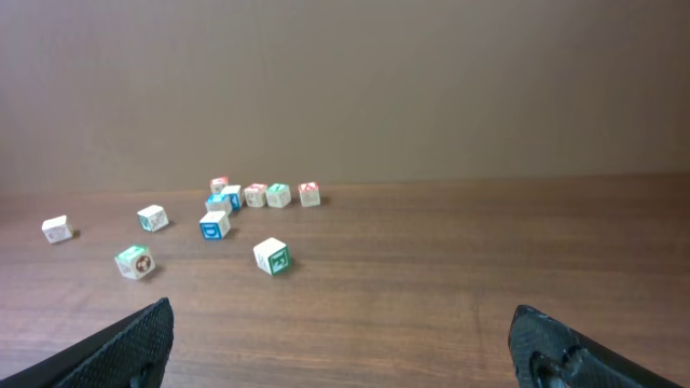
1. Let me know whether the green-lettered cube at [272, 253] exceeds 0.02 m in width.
Yes
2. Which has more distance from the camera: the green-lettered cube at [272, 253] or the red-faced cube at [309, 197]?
The red-faced cube
